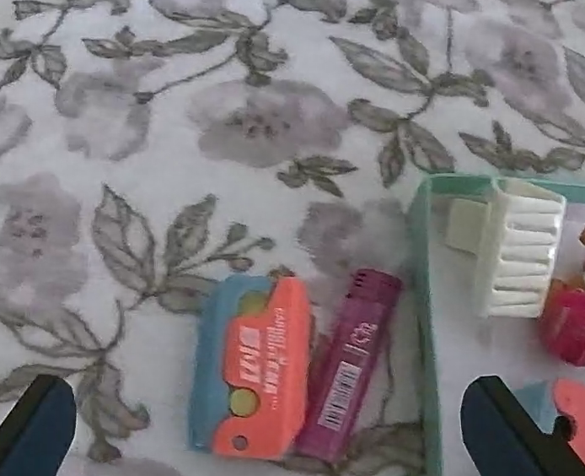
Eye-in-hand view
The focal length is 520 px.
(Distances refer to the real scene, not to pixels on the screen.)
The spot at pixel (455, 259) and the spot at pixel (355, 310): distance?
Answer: Somewhere around 56 mm.
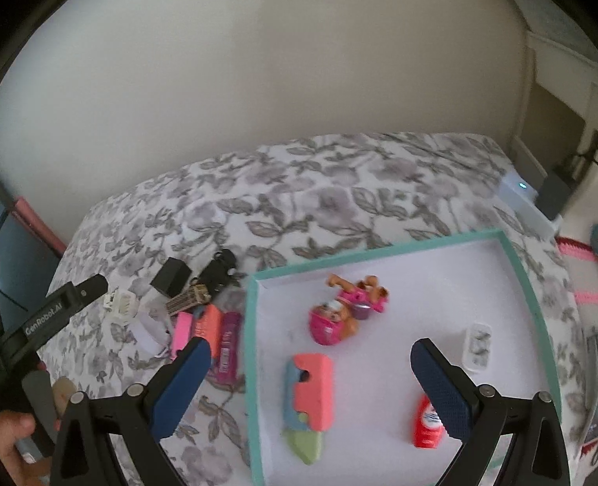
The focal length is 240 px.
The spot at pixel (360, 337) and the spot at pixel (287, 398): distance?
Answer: Somewhere around 87 mm.
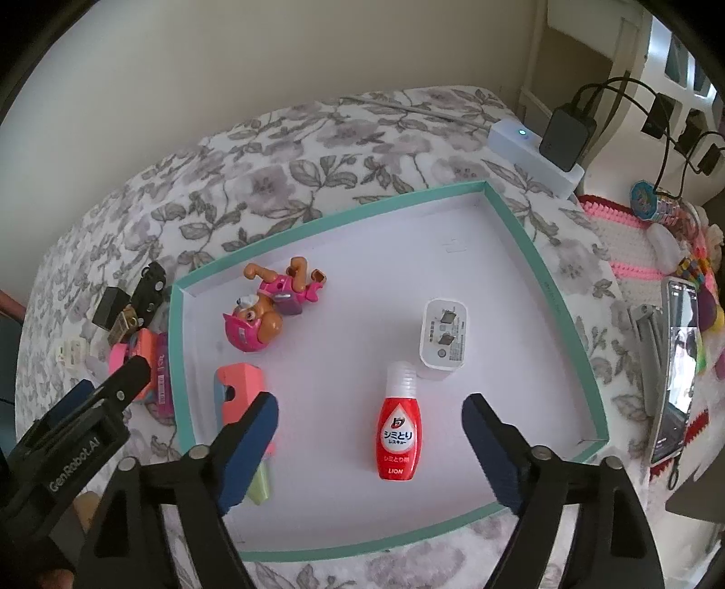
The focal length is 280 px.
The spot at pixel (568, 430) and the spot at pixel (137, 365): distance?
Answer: Somewhere around 287 mm.
